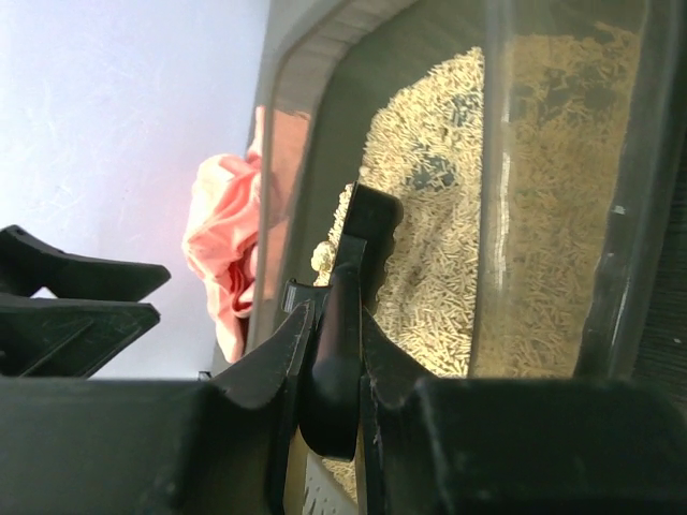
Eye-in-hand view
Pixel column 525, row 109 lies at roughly 12.2cm from the camera.
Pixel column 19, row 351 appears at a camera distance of 23.6cm.
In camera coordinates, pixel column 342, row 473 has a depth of 29.6cm.
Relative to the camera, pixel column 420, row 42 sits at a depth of 27.6cm.
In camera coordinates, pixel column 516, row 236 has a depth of 12.6cm.
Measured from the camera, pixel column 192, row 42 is 71.9cm away.
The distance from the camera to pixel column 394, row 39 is 27.9cm.
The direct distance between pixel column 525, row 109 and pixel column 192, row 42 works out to 74.8cm.
